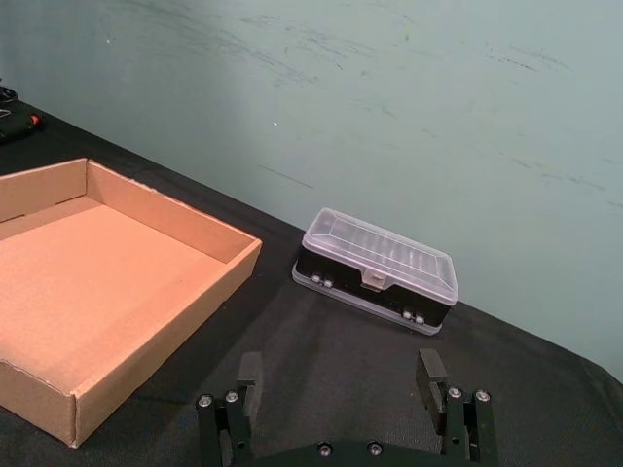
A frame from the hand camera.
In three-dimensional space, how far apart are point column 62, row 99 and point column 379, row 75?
72.6 centimetres
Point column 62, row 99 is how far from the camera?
87.3 centimetres
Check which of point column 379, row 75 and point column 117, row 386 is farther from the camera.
point column 379, row 75
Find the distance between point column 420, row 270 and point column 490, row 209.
34.6 centimetres
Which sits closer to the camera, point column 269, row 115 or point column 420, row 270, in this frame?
point column 420, row 270
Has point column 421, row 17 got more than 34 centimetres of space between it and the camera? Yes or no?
yes
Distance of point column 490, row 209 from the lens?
65.0 centimetres
